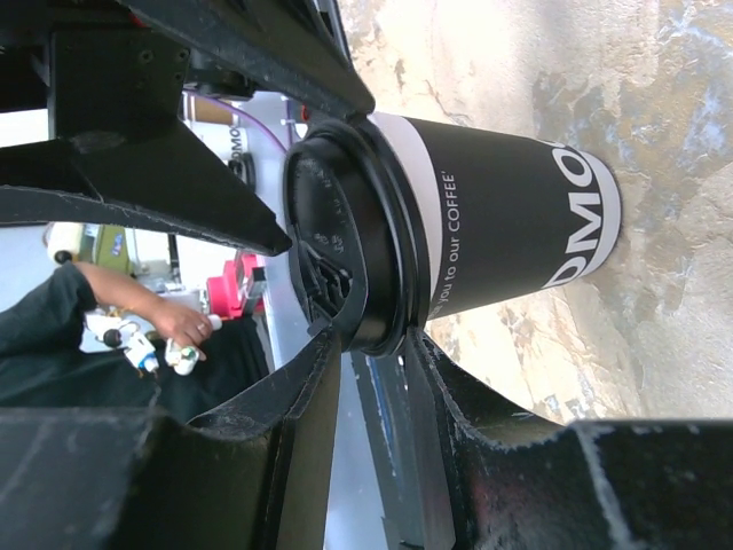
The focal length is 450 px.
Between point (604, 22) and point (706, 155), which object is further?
point (604, 22)

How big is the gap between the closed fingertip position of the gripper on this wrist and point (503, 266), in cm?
5.3

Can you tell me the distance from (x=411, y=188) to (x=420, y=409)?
0.217ft

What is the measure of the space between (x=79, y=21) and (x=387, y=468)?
0.414 metres

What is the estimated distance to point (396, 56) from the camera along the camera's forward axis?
1.143ft

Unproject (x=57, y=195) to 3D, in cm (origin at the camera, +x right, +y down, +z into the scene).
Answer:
(-10.6, -2.9, 14.9)

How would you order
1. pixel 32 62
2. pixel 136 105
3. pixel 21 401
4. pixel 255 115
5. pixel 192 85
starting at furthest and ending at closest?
1. pixel 21 401
2. pixel 255 115
3. pixel 192 85
4. pixel 136 105
5. pixel 32 62

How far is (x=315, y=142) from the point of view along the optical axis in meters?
0.146

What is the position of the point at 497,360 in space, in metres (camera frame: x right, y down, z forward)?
(0.075, 0.048, 0.277)

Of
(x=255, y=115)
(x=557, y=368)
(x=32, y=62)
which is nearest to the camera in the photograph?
(x=32, y=62)

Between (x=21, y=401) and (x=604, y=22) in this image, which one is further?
(x=21, y=401)

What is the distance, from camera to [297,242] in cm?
17.4

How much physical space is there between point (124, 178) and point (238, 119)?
0.848m

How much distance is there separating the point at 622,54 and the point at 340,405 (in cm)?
46.3

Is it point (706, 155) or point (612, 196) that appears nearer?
point (706, 155)

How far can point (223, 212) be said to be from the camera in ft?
0.575

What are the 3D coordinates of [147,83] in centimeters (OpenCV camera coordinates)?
(-8.7, -7.6, 17.0)

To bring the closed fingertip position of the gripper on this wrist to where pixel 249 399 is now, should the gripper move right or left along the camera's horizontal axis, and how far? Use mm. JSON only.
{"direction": "left", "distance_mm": 23}

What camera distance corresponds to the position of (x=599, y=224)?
180mm

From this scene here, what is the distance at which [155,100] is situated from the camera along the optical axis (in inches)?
7.03

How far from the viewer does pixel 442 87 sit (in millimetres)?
297

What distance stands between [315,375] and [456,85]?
243 millimetres

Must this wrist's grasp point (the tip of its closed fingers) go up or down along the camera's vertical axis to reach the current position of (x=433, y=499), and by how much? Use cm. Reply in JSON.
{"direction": "down", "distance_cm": 2.1}

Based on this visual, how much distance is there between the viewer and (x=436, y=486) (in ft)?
0.242

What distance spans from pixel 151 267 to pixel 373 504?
2266 millimetres

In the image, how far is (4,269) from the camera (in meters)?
2.220

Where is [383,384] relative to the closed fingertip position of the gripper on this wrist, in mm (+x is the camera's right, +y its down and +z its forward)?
(9, 81, 285)
